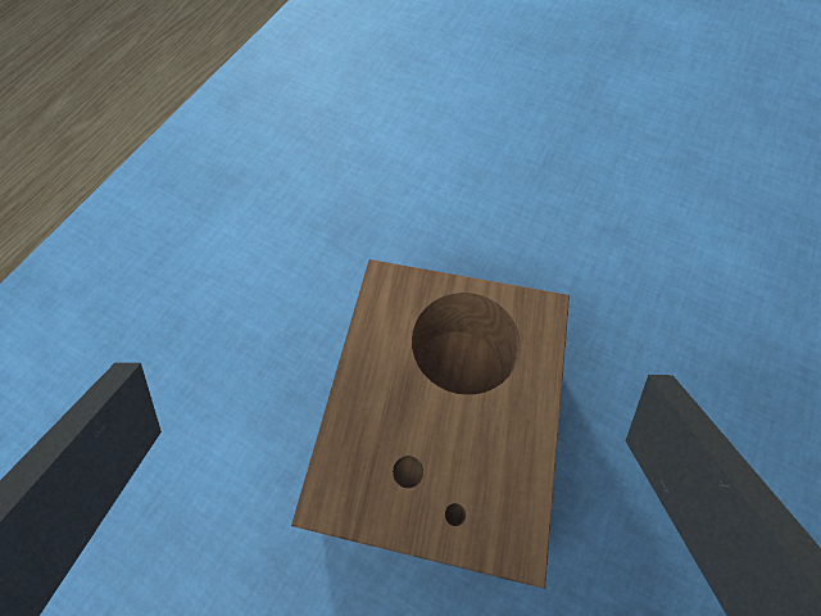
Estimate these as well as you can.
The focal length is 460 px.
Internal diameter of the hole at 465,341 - 3.5 cm
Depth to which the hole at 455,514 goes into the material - 1.0 cm
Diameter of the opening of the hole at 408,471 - 0.9 cm
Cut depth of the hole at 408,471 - 0.8 cm
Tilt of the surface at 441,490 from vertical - 90°
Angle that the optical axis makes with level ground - 66°
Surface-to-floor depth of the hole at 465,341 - 3.6 cm
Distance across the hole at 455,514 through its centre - 0.6 cm
